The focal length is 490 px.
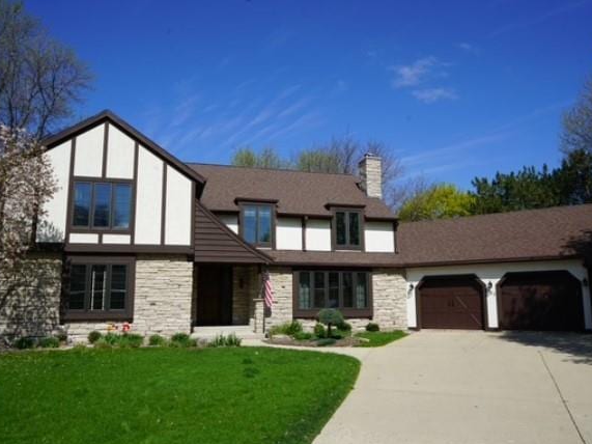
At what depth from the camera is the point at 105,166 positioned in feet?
53.6

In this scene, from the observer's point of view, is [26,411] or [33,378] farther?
[33,378]

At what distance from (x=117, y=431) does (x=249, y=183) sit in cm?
1669

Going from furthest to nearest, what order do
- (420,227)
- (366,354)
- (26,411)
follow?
(420,227), (366,354), (26,411)

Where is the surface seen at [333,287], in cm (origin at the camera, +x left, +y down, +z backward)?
(-154, 271, -1995)

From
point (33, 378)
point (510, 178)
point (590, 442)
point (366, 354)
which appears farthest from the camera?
point (510, 178)

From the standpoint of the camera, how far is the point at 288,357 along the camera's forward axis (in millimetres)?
11429

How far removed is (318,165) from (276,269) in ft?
69.0

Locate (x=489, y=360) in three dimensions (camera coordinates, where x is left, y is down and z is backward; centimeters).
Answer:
(-462, 330, -1148)

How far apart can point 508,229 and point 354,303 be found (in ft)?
25.5

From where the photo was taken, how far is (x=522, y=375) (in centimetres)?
950

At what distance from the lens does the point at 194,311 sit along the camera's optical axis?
61.1ft

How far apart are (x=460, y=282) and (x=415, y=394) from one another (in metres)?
13.5

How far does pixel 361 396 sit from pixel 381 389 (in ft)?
2.25

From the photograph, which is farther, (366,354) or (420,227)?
(420,227)

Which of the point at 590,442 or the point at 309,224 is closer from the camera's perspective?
the point at 590,442

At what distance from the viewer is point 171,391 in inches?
307

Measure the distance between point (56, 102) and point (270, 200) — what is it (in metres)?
15.1

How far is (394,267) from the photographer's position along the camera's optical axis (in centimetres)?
2085

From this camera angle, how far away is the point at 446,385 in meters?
8.67

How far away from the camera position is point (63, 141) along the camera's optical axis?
16.1 meters

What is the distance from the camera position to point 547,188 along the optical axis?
1322 inches

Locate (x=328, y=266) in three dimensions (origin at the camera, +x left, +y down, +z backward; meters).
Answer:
(-1.32, 1.80, -19.83)
